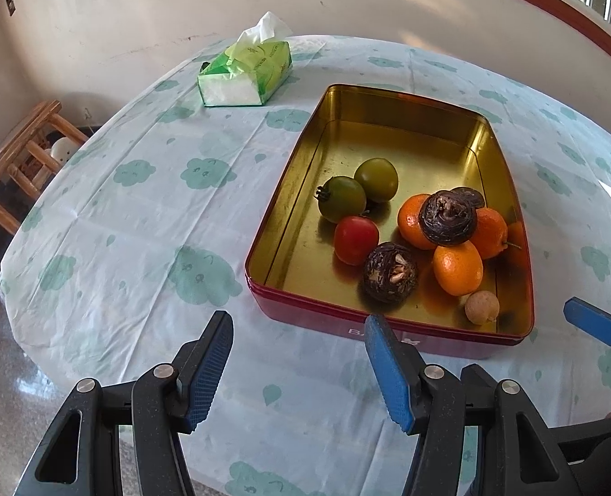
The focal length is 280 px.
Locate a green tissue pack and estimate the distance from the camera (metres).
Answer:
(247, 73), 0.293 metres

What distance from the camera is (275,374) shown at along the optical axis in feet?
0.537

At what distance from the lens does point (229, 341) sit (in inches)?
4.35

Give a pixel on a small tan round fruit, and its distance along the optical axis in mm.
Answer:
(482, 307), 155 mm

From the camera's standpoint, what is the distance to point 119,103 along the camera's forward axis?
1.132 metres

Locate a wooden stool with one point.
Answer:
(25, 155)

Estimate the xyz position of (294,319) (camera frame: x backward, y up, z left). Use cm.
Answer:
(-16.8, -4.4, 0.7)

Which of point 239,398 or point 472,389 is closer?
point 472,389

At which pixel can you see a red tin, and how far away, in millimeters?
(296,227), 220 millimeters

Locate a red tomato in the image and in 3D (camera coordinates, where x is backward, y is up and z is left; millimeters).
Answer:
(356, 239), at (-184, 6, -34)

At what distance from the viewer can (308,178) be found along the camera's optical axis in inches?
9.76

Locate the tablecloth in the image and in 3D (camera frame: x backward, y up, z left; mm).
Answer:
(137, 208), at (-246, 40, 171)

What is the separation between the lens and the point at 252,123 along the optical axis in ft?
1.010

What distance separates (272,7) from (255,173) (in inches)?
29.83

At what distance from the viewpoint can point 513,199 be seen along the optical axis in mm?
169

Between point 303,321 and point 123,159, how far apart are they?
31.5cm

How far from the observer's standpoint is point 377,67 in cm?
39.3

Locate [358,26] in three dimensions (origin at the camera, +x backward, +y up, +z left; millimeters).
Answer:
(-606, 637, -157)

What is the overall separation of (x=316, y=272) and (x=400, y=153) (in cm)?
15.9

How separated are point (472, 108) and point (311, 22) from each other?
23.84 inches

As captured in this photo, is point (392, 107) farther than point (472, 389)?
Yes

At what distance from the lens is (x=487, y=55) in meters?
0.517

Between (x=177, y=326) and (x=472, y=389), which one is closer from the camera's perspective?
(x=472, y=389)
